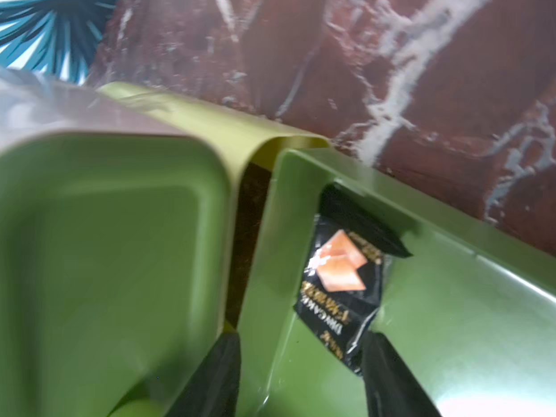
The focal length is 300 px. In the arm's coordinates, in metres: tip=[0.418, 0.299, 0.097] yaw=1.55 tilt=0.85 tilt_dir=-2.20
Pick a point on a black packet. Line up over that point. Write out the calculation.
Black packet: pixel (356, 245)
Where the gripper would land: (399, 286)
Gap right in the picture ≈ -0.013 m
Gap up in the picture ≈ 0.019 m
Picture right, in the arm's axes = (cos(yaw), sin(yaw)) = (cos(1.55), sin(1.55)) = (0.021, 1.000)
Picture up, in the arm's axes = (-sin(yaw), cos(yaw)) = (-1.000, 0.021)
Move = gap right × picture right + gap up × picture up = -0.013 × (0.021, 1.000) + 0.019 × (-1.000, 0.021) = (-0.019, -0.013) m
New position = tip + move = (0.418, 0.299) + (-0.019, -0.013) = (0.399, 0.286) m
Length of the move = √((-0.019)² + (-0.013)²) = 0.023 m
Lined up already (within 0.02 m)? 0.023 ≥ 0.02, so no
